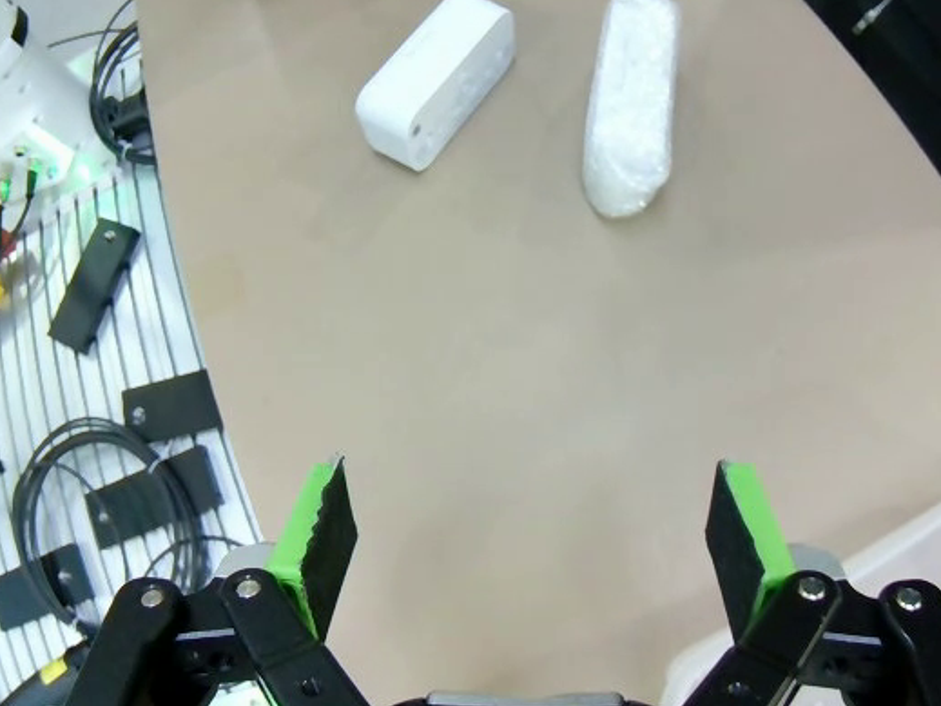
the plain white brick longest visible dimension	14.3 cm.
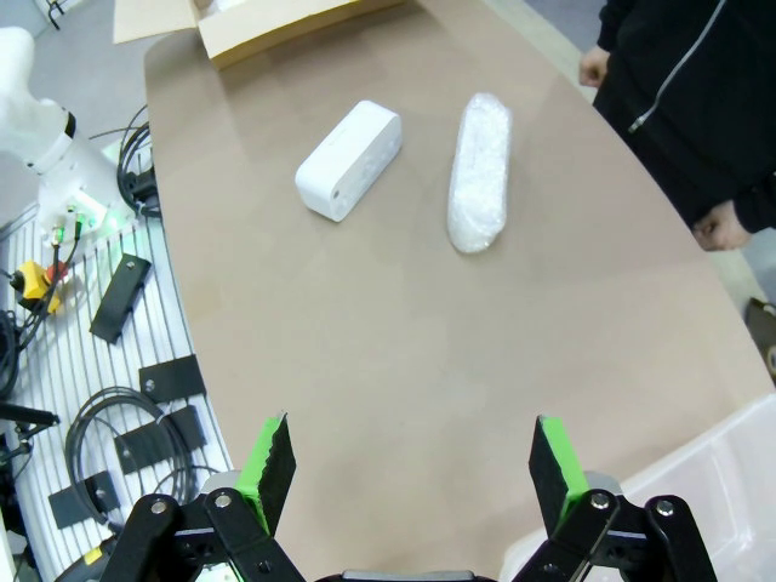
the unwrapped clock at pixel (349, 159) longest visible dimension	14.1 cm.
